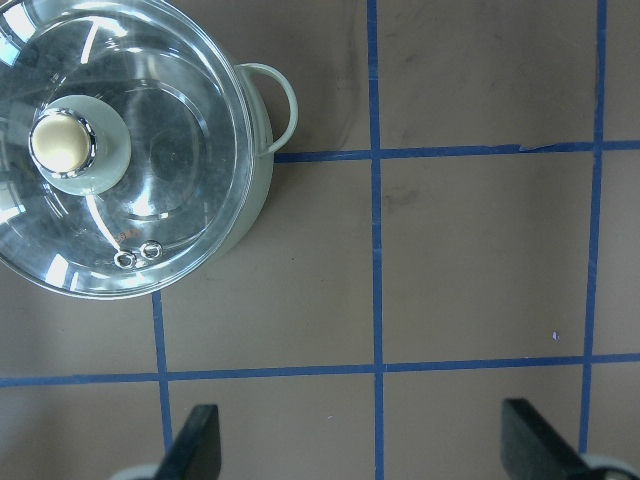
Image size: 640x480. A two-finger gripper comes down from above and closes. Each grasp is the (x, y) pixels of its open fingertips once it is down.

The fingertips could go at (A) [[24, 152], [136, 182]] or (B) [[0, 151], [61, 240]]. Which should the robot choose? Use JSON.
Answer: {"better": "A", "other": "misses"}

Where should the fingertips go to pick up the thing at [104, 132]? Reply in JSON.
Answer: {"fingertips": [[43, 103], [103, 196]]}

